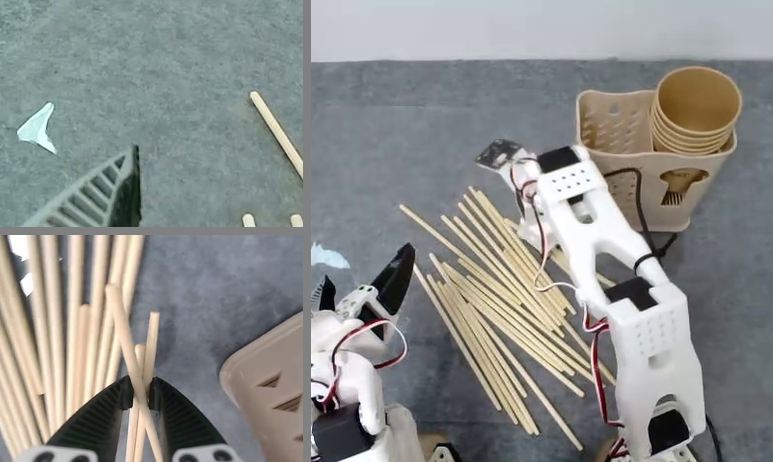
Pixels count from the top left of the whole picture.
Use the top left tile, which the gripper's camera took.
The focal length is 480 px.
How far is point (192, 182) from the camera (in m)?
0.249
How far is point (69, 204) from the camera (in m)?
0.100
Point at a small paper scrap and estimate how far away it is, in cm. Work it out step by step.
Pixel: (38, 128)
Edges: (17, 129), (47, 128)
Size in pixels = sqrt((47 - 17)^2 + (129 - 128)^2) = 30 px
Real size ≈ 1.5 cm
Distance = focal length * real size / size in pixels = 480 * 1.5 / 30 = 24.0 cm
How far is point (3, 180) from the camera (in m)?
0.229
